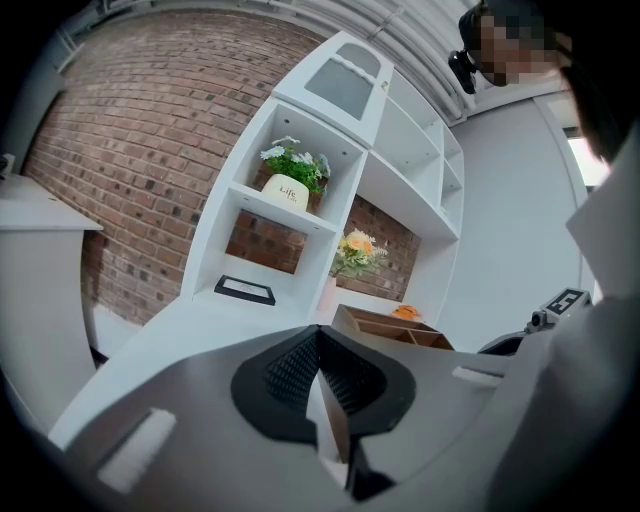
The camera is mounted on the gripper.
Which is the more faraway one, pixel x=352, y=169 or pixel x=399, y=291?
pixel x=399, y=291
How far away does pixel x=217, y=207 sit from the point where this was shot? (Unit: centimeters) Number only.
25.5
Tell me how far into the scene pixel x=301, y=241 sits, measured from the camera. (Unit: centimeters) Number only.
64.4
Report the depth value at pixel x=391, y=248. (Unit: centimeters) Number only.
86.4
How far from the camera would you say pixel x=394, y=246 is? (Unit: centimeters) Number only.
87.5
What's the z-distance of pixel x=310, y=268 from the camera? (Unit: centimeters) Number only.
42.3
